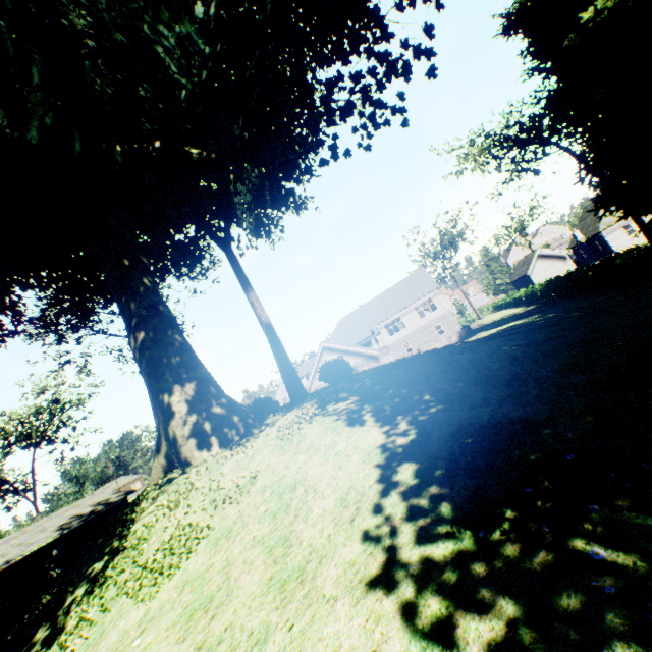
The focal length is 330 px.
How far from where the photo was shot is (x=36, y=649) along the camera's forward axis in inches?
265

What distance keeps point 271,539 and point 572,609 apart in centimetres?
424

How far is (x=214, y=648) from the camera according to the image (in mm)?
3713

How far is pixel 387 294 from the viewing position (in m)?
51.4

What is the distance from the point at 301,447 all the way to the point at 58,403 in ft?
166

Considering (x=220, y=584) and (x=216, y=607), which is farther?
(x=220, y=584)

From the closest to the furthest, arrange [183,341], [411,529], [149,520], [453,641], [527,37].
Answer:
1. [453,641]
2. [411,529]
3. [149,520]
4. [183,341]
5. [527,37]

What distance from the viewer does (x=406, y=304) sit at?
4675cm

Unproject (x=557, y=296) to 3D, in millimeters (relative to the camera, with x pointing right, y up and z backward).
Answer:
(22883, 2867, -32188)

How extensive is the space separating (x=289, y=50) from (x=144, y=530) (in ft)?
44.9

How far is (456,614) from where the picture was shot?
2779mm

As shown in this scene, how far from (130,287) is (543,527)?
13.2 m

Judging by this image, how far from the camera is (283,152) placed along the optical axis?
1513 centimetres

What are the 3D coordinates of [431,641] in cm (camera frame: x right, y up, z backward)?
(86, -259, -267)

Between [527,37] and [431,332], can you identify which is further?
[431,332]

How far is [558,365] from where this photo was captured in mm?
6992

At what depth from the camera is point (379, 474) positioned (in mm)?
5750

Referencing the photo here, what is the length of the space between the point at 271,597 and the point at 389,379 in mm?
6842

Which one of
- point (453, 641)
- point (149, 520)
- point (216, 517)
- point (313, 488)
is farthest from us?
point (149, 520)

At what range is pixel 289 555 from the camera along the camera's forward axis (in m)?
4.73

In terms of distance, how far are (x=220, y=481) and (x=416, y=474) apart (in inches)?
218

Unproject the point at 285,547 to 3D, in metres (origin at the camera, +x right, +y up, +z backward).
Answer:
(-0.61, -3.37, -4.96)

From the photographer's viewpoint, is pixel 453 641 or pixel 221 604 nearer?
pixel 453 641
